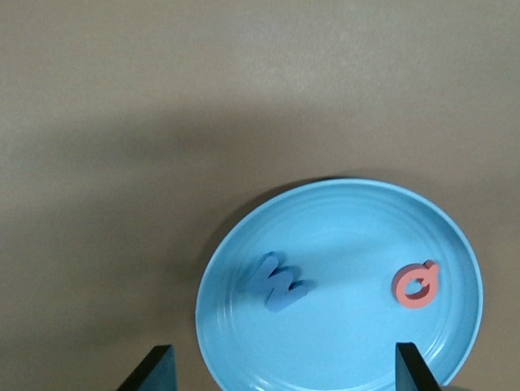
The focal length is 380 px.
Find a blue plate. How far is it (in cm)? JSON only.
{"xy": [339, 366], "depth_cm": 28.9}
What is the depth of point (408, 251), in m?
0.268
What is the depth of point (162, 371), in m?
0.135
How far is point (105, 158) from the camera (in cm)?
23.6
